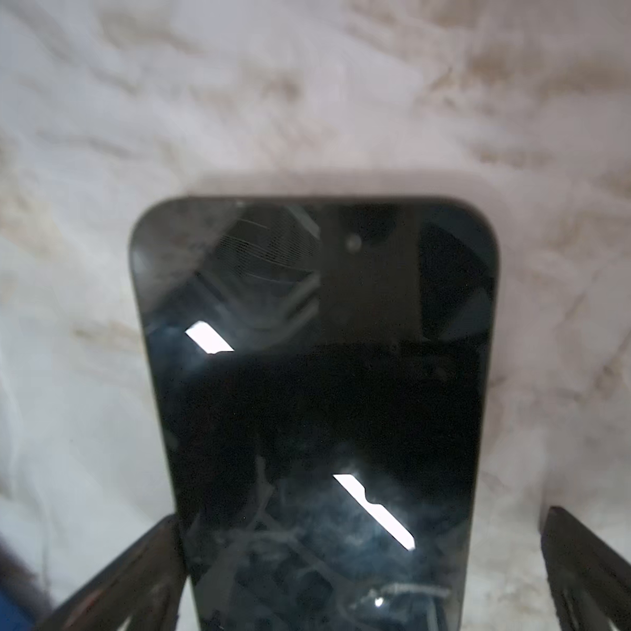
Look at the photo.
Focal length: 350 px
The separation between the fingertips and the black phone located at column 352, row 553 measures 0.7 cm.
